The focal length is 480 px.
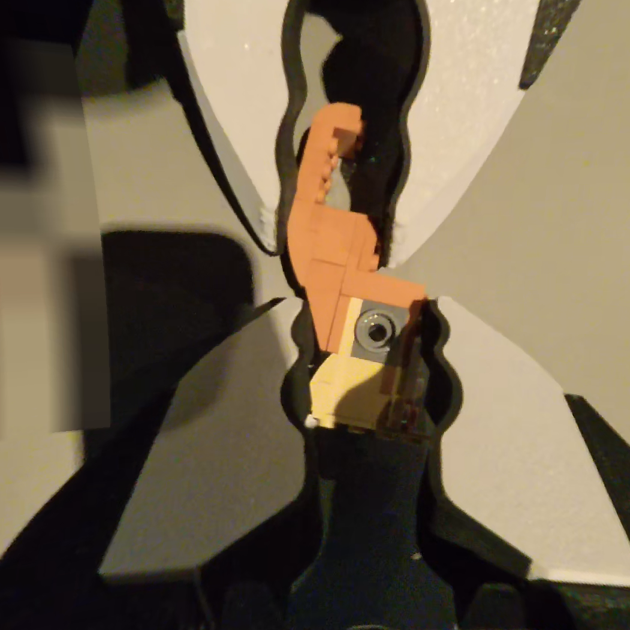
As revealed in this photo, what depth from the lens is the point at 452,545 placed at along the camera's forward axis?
67mm

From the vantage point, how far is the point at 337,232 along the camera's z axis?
5.34 inches

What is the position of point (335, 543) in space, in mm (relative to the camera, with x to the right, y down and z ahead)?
(7, 68, 139)

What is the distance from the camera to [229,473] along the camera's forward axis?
0.252 ft

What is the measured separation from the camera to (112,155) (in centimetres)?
15.2

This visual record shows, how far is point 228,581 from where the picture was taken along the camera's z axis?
0.210 ft

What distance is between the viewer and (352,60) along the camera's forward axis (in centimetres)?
16.7

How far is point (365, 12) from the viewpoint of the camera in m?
0.17

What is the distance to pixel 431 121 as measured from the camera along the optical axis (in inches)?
4.42

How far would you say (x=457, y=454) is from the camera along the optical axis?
3.00 inches
